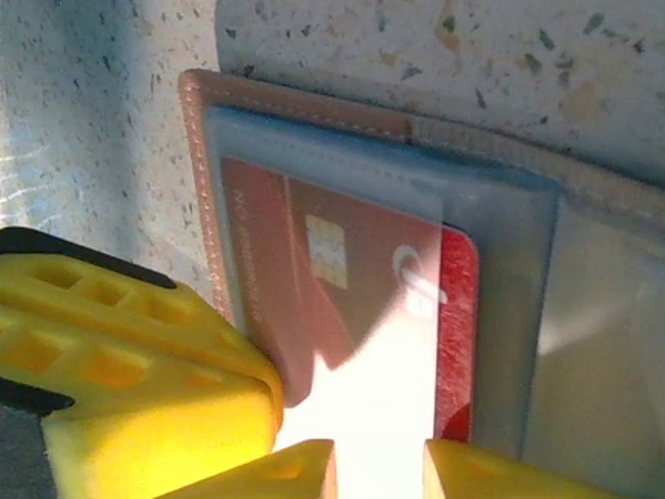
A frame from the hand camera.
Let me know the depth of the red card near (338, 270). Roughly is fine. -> ~10 cm
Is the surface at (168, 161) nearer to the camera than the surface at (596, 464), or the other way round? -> The surface at (596, 464)
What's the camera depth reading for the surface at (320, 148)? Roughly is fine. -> ~9 cm
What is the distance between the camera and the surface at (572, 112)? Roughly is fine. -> ~7 cm
